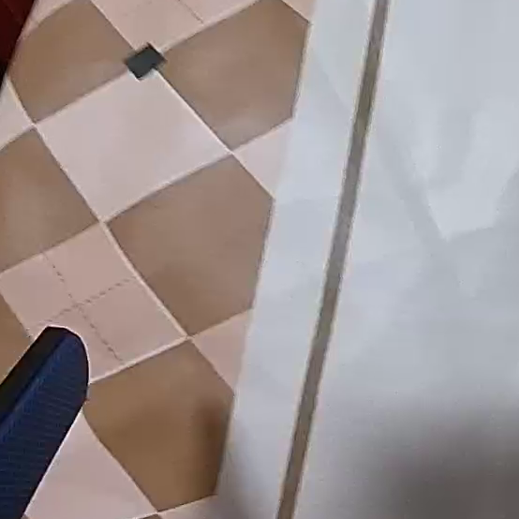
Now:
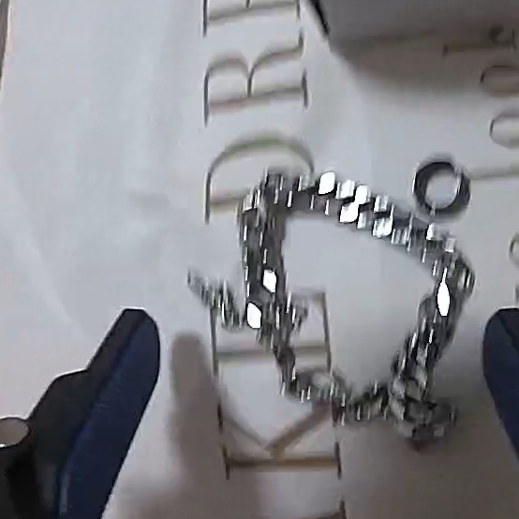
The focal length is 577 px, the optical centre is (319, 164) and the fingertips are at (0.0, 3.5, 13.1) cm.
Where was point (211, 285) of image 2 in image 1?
out of view
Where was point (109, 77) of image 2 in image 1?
[512, 61]
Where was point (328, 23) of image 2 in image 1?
out of view
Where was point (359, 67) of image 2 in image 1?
out of view
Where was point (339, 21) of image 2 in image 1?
out of view
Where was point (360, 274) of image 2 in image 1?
out of view
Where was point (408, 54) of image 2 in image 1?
out of view
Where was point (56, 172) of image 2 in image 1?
[454, 133]
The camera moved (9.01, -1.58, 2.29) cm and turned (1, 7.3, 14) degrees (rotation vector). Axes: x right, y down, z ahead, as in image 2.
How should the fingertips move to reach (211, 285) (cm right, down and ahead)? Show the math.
Same point in image 1: out of view, so can't triangulate
Depth by eye ≈ 13.7 cm
Right of the camera = (x − centre x) × depth ÷ focal length = (211 − 319) × 13.7 ÷ 577 = -2.6 cm
Down from the camera = (y − centre y) × depth ÷ focal length = (285 − 164) × 13.7 ÷ 577 = 2.9 cm
From the fingertips = (right, down, depth) − fingertips = (-2.6, 2.9, 13.7) − (0.0, 3.5, 13.1) = (-2.6, -0.6, 0.6) cm
Between the fingers? maybe
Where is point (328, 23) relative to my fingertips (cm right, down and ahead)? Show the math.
Same point in image 1: out of view, so can't triangulate
Depth by eye ≈ 13.7 cm
Right of the camera = (x − centre x) × depth ÷ focal length = (328 − 319) × 13.7 ÷ 577 = 0.2 cm
Down from the camera = (y − centre y) × depth ÷ focal length = (23 − 164) × 13.7 ÷ 577 = -3.3 cm
From the fingertips = (right, down, depth) − fingertips = (0.2, -3.3, 13.7) − (0.0, 3.5, 13.1) = (0.2, -6.8, 0.6) cm
Between the fingers? no
